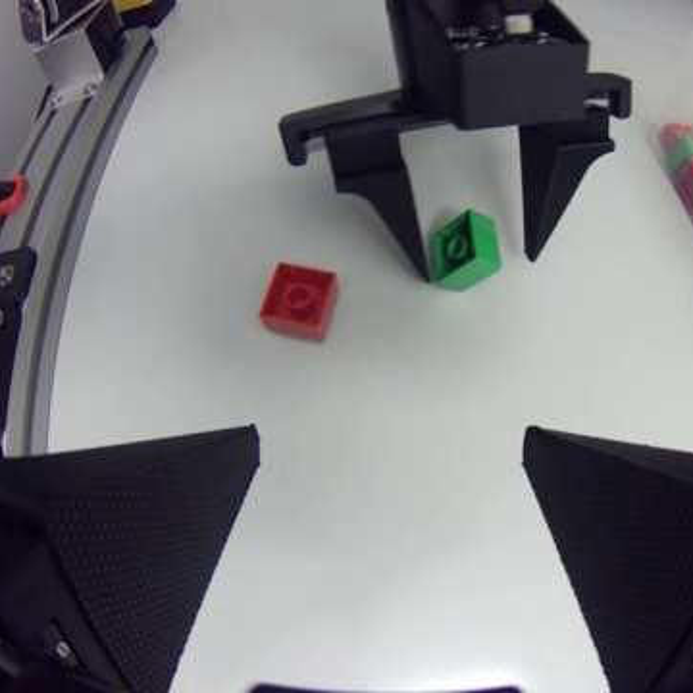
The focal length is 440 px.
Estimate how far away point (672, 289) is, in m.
0.254
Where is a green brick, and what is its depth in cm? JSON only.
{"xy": [466, 262], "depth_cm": 22.0}
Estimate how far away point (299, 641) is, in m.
0.168
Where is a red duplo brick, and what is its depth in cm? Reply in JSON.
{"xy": [295, 308], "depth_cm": 21.4}
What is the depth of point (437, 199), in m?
0.269
